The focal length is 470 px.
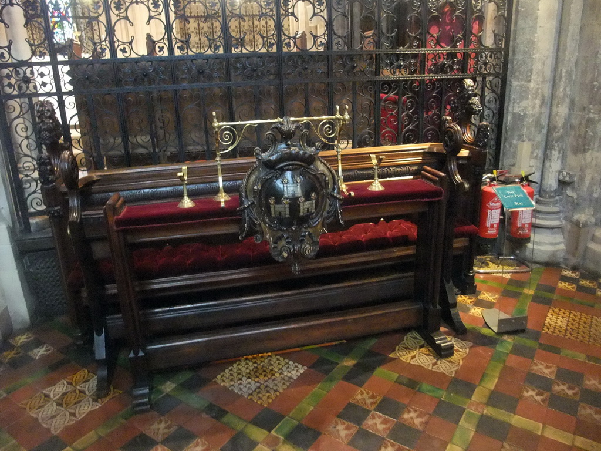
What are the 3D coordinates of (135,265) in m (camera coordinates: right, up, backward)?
(-1.08, -0.26, -3.09)

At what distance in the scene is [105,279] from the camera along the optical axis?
3141 mm

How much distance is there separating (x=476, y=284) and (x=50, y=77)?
3963 mm

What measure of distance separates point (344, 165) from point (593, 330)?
2242 millimetres

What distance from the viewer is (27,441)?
8.56ft

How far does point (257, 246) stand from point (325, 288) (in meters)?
0.55

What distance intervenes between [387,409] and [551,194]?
2992 mm

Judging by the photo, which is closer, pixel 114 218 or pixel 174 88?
pixel 114 218

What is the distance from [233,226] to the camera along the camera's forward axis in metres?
2.78

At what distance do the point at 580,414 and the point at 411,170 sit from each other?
213 cm

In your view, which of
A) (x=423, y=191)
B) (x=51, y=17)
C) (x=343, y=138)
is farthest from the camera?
(x=343, y=138)

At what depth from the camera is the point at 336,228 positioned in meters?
2.88

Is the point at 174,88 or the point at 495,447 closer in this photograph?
the point at 495,447

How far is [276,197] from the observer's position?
2.62 meters

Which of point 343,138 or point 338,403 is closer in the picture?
point 338,403

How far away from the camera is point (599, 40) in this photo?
4.05 meters

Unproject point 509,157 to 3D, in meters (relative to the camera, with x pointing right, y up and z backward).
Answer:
(2.08, 0.68, -4.66)

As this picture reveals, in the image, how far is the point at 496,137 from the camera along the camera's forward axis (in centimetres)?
473

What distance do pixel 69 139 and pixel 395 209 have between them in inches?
103

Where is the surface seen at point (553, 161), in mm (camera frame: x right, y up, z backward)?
(2422, 609, -4496)

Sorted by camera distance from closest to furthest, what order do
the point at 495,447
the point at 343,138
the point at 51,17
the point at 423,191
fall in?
the point at 495,447
the point at 423,191
the point at 51,17
the point at 343,138

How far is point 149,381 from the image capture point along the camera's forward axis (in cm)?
295

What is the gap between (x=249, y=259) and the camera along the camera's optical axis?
317cm
